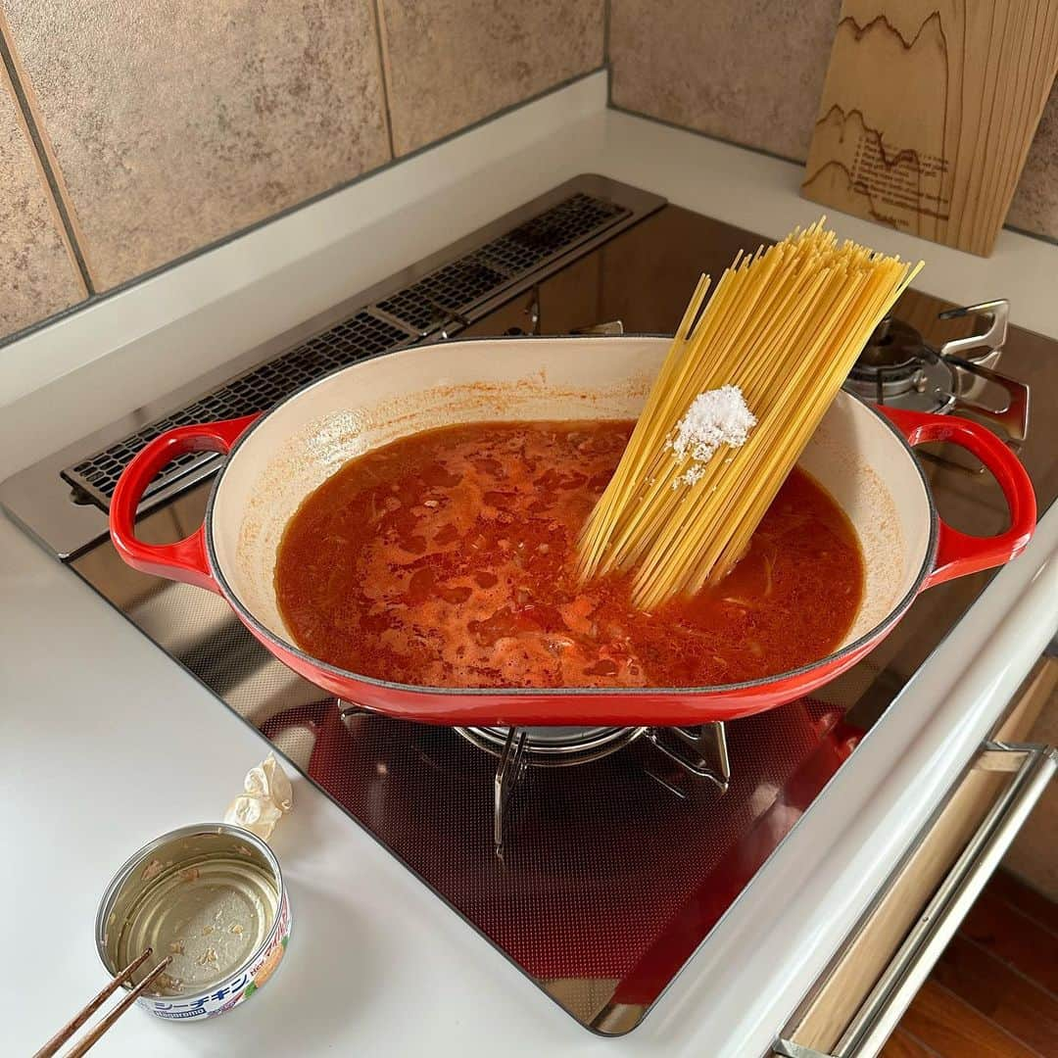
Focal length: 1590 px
Question: From the camera's point of view, which is nearer: the burner ring @ (556, 742) or the point at (27, 331)?
Answer: the burner ring @ (556, 742)

Question: Guess how far the crumpled plastic wrapper @ (262, 798) is from the lens. Use millimetres. No need to be exact.
Answer: ~586 millimeters

Question: Looking at this photo, what's the depth of the pile of salt @ (710, 428) (millimetres)? No need to be exact.
Answer: ~614 millimeters

Question: For this image, determine the depth of the empty tuna can @ (197, 918). Use millimetres. No need to be exact.
Answer: ~546 millimeters

Question: The bunch of dry spaghetti @ (738, 408): more than 400 millimeters from the lens or not? Yes or no?
Answer: yes

